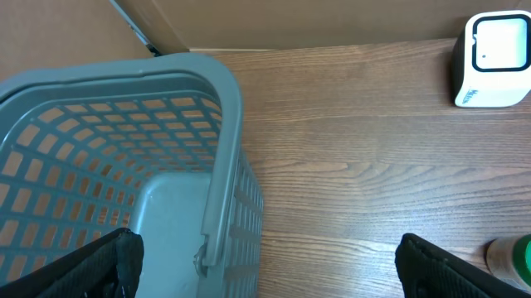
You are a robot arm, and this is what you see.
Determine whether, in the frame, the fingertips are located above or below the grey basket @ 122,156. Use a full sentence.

The fingertips appear below the grey basket @ 122,156 in the frame.

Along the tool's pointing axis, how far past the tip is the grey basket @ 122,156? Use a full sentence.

The axial distance from the jaws to the grey basket @ 122,156 is 30.1 cm.

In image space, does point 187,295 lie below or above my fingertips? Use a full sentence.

In the picture, point 187,295 is below the fingertips.

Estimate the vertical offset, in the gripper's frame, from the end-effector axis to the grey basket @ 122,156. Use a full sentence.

In the gripper frame, the vertical correction needed to align with the grey basket @ 122,156 is 12.2 cm down.

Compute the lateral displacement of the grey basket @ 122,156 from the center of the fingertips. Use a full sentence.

Compared with the fingertips, the grey basket @ 122,156 sits off to the side by 22.5 cm to the left.

